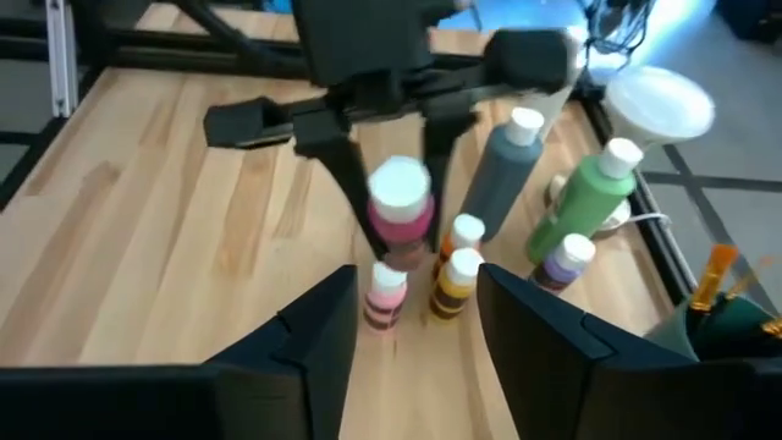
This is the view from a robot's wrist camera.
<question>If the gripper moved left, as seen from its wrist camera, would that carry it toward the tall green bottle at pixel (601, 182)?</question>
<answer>no</answer>
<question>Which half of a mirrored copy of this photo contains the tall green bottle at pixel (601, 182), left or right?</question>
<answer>left</answer>
